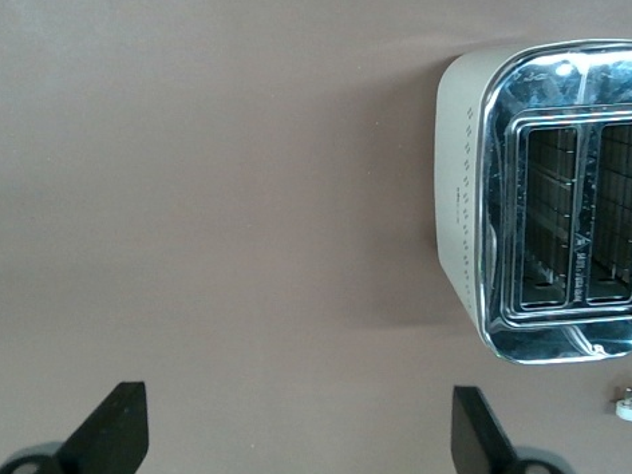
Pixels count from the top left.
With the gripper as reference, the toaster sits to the right.
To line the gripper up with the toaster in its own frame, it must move twenty-five millimetres up.
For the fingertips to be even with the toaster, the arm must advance two hundred twenty millimetres.
